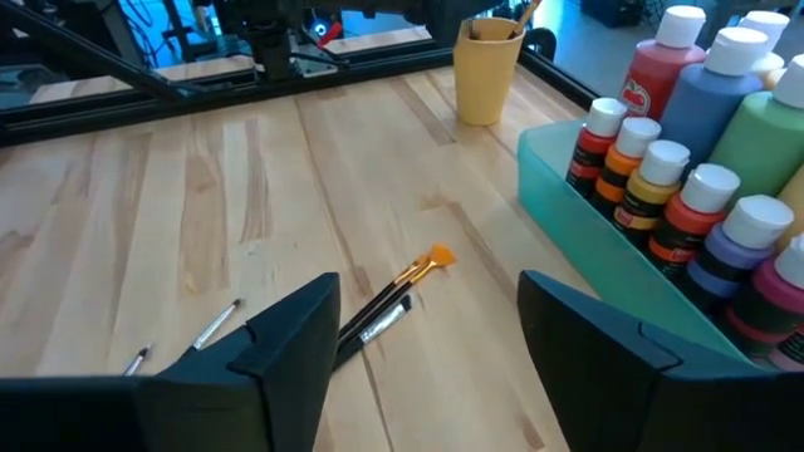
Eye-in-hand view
the thin dark-handled paintbrush at (349, 349) left-right offset from the fingertips - 46 mm to the left
the green tray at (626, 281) left-right relation to gripper - Right
end effector approach distance the green tray - 153 mm
fingertips to the thin dark-handled paintbrush at (349, 349) along approach axis - 143 mm
vertical aim offset for the thin dark-handled paintbrush at (349, 349), gripper frame - 130 mm down
